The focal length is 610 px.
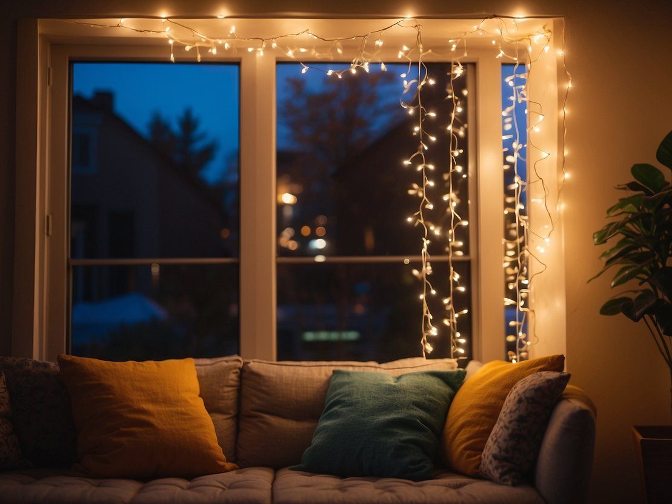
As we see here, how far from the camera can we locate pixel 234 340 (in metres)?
3.36

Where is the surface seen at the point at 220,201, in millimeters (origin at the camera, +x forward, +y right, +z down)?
(3348, -626, -275)

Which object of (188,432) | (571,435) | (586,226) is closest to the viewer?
(571,435)

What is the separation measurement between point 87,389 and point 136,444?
327 millimetres

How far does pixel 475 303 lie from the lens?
11.0ft

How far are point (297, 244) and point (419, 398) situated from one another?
3.79 feet

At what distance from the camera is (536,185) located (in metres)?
3.17

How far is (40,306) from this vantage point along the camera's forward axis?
3134 mm

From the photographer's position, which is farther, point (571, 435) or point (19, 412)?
point (19, 412)

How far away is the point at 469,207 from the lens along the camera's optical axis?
11.1 feet

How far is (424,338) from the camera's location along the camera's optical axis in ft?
10.5

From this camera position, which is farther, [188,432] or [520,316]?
[520,316]

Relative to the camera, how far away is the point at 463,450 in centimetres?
242

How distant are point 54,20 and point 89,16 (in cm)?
18

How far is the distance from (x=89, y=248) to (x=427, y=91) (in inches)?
79.8

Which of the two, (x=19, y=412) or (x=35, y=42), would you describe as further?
(x=35, y=42)

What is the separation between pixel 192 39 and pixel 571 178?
6.78 ft

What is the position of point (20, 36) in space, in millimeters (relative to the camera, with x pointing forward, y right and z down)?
(3045, -1552, -1059)

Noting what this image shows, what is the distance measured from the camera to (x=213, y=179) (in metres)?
3.35

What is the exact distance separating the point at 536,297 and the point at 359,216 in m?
1.04

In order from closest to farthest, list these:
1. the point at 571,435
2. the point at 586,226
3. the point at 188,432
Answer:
the point at 571,435 < the point at 188,432 < the point at 586,226

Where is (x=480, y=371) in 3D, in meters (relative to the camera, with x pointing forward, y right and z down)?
(2.69, 0.64, 0.52)

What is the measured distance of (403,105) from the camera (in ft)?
10.4
